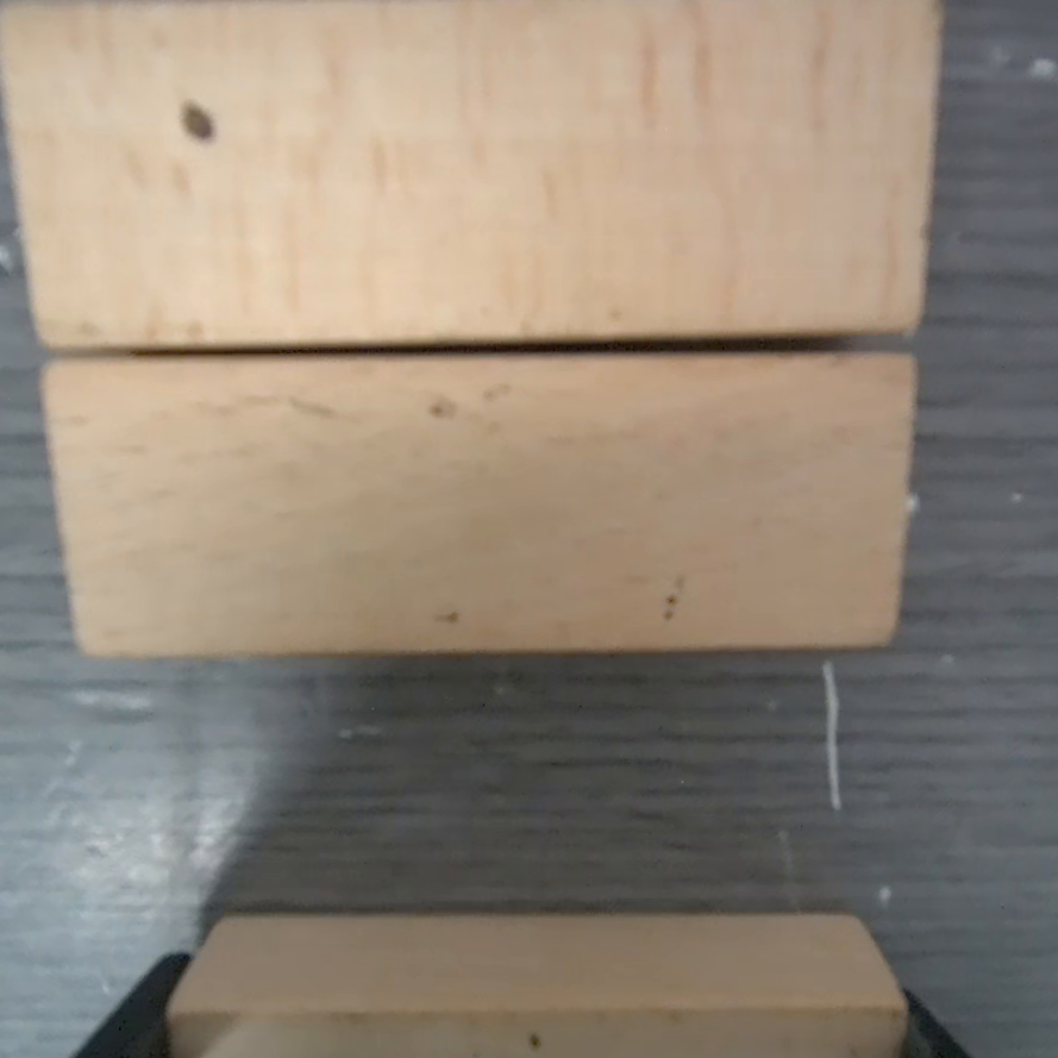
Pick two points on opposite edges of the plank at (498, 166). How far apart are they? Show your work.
Physical size ≈ 7.4 cm
Edges: (13, 175), (932, 159)
Size in the image = √((932 - 13)² + (175 - 159)²) = 919 px
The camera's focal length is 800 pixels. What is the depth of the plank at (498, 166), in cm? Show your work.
Distance = focal length · physical size / size in the image = 800 · 7.4 / 919 = 6.4 cm
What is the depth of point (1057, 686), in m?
0.089
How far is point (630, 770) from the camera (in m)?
0.090
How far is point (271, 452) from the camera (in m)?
0.068
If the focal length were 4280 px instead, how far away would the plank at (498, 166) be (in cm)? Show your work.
Distance = focal length · physical size / size in the image = 4280 · 7.4 / 919 = 34.5 cm
